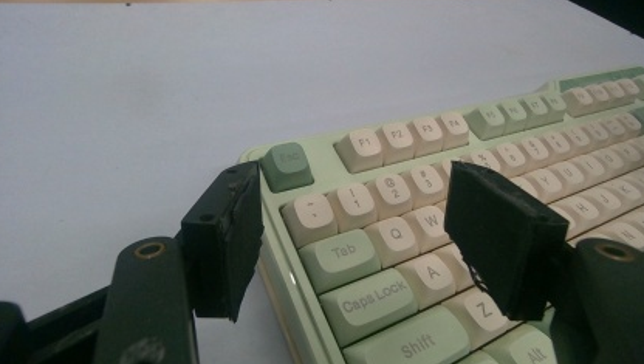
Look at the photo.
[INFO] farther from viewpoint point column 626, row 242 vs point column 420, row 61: point column 420, row 61
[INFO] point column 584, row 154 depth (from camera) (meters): 0.196
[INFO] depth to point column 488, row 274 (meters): 0.081
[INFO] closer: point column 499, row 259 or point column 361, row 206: point column 499, row 259
